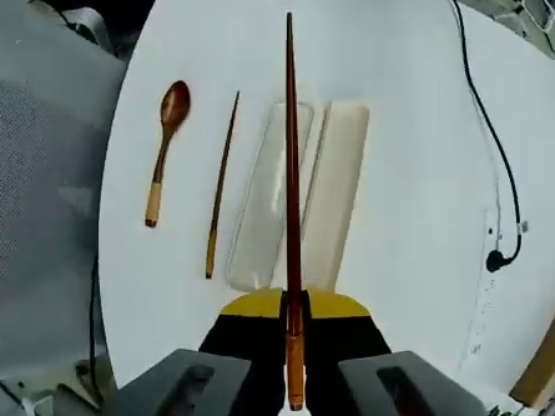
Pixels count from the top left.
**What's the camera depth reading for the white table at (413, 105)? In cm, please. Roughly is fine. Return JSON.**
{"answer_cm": 32}

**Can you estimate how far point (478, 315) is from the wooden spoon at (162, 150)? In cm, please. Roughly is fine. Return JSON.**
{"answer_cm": 54}

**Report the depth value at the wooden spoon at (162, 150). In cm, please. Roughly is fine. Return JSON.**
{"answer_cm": 29}

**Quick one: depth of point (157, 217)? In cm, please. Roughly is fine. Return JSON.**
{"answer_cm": 30}

